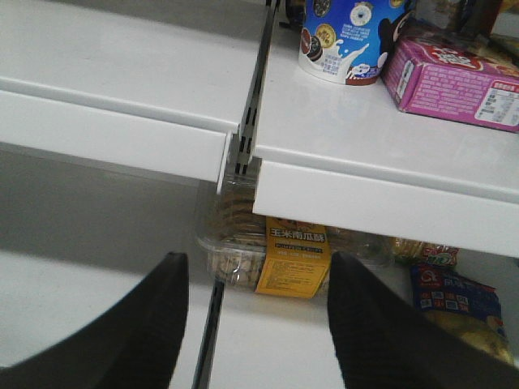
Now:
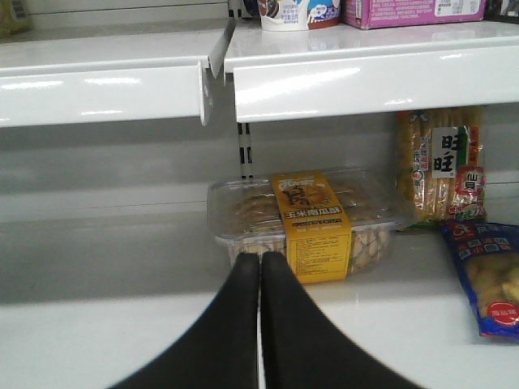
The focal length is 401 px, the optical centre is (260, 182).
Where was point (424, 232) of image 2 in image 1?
[394, 266]
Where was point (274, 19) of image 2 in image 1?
[313, 63]
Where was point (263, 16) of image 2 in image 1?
[302, 54]
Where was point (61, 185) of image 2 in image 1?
hidden
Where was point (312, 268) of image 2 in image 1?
[282, 285]
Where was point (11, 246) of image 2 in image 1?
out of view
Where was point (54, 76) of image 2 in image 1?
[76, 107]
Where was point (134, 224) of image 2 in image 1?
[118, 185]
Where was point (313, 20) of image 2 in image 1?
[352, 77]
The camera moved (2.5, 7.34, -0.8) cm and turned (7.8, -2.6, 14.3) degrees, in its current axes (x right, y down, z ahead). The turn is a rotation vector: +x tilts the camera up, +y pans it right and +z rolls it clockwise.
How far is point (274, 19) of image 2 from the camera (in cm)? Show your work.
Match in image 1: (313, 63)
Lens distortion: small
With the camera's turn undone = (313, 63) rotated by (-7.8, 2.6, -14.3) degrees = (306, 108)
Parallax in y = 108 - 19 = 89 px
Pixels from centre = 108 - 182 = -74 px
Depth = (focal length * move down - pixels from centre * move ahead) / parallax = (401 * 7.34 - (-74) * (-0.8)) / 89 = (2943.34 - 59.2) / 89 = 2884.14 / 89 = 32.4 cm
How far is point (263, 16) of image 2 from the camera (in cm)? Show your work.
Match in image 1: (302, 54)
Lens distortion: small
With the camera's turn undone = (302, 54) rotated by (-7.8, 2.6, -14.3) degrees = (293, 103)
Parallax in y = 103 - 16 = 87 px
Pixels from centre = 103 - 182 = -79 px
Depth = (focal length * move down - pixels from centre * move ahead) / parallax = (401 * 7.34 - (-79) * (-0.8)) / 87 = (2943.34 - 63.2) / 87 = 2880.14 / 87 = 33.1 cm
